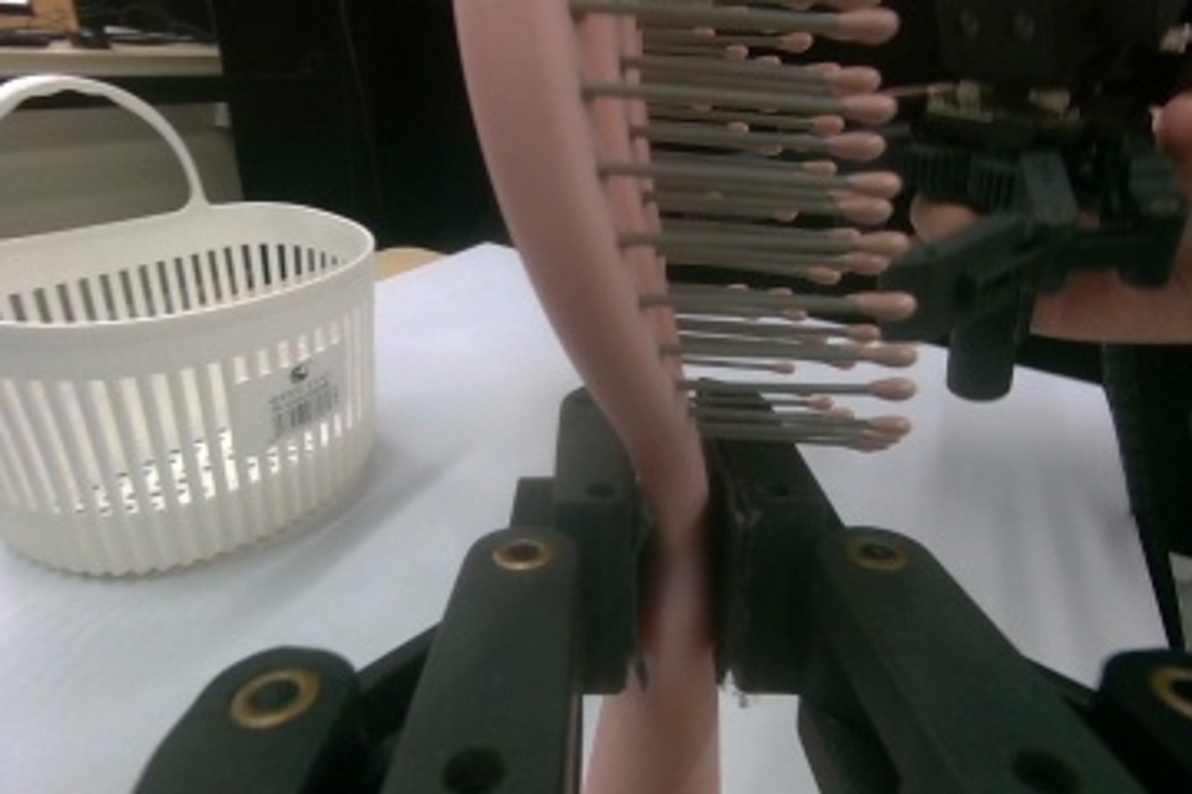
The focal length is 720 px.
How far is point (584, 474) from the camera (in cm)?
8.4
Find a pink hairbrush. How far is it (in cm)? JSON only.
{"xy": [700, 190], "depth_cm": 7.2}
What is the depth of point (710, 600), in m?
0.09
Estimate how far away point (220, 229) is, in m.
0.33
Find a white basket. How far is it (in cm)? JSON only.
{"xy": [137, 352], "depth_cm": 21.3}
